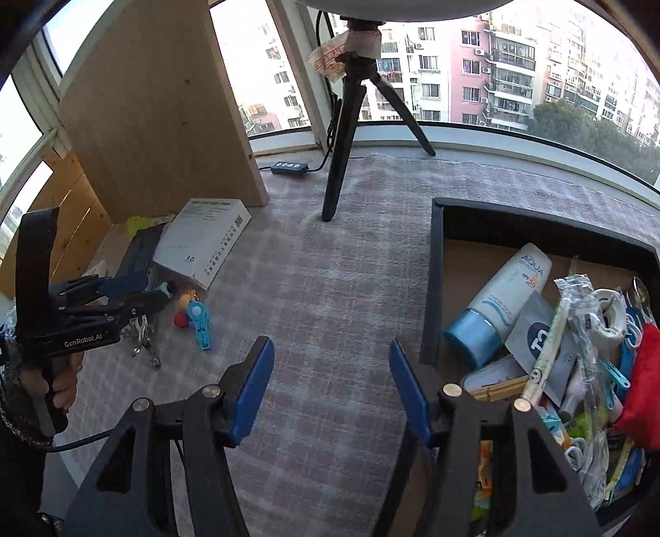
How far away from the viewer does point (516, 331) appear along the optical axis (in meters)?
0.151

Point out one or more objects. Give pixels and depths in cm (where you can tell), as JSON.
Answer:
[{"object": "red fabric pouch", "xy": [642, 380]}, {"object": "container", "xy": [437, 256], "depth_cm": 18.9}, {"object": "blue cap", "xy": [474, 337], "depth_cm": 16.4}]

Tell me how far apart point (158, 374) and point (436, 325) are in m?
0.312

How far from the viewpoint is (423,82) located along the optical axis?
0.898 feet

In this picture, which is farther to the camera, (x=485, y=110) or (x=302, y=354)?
(x=485, y=110)

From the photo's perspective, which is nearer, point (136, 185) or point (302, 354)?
point (302, 354)

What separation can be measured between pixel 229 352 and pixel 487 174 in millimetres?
391

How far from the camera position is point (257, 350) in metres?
0.100

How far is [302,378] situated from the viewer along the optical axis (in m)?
0.211

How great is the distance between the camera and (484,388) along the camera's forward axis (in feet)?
0.441

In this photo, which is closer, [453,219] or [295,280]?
[453,219]

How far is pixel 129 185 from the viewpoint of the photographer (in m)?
0.375

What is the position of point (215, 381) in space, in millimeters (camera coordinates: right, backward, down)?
(-119, -227, 110)

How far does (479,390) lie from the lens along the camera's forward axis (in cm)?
13.5

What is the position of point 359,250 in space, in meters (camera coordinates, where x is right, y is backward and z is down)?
(0.030, -0.266, -0.027)

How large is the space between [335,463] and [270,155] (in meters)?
0.457

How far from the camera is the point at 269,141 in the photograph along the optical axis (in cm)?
40.8

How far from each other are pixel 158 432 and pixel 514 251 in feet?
1.001
